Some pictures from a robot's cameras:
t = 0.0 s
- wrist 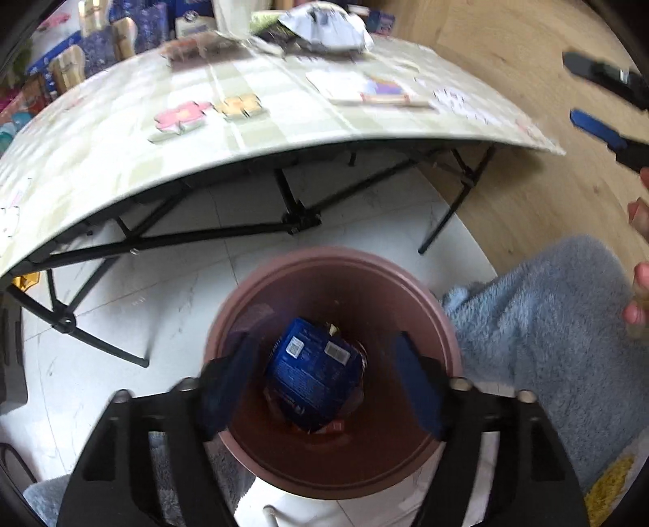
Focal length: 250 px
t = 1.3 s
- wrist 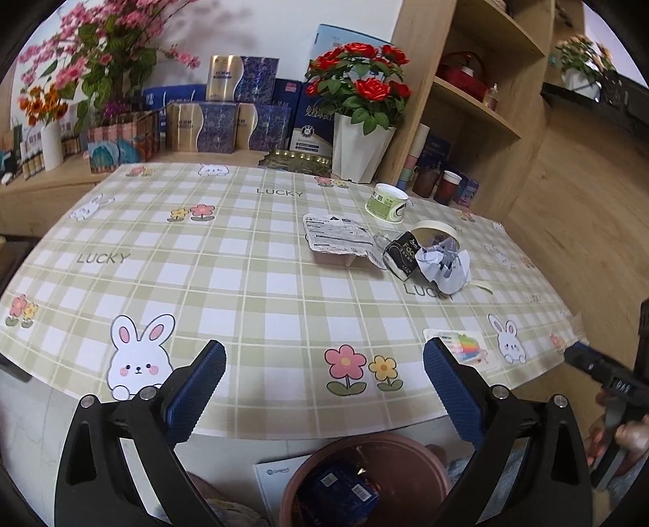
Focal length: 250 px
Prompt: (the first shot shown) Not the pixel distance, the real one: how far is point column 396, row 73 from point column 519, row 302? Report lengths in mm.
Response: 312

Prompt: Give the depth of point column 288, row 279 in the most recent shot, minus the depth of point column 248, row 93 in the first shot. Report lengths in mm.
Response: 152

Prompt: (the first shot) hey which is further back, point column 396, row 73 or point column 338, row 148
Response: point column 396, row 73

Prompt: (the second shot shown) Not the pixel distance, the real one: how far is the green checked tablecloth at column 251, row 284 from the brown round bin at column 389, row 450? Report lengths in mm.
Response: 345

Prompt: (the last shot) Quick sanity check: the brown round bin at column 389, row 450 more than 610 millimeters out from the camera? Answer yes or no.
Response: No.

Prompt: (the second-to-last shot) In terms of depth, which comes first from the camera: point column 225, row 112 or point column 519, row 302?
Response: point column 225, row 112

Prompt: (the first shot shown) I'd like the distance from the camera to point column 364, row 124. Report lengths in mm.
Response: 136

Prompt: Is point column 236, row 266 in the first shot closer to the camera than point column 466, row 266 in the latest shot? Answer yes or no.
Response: No.

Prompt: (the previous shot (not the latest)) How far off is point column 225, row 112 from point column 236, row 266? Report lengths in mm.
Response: 522

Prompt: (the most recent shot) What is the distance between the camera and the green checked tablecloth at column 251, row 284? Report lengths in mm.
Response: 275

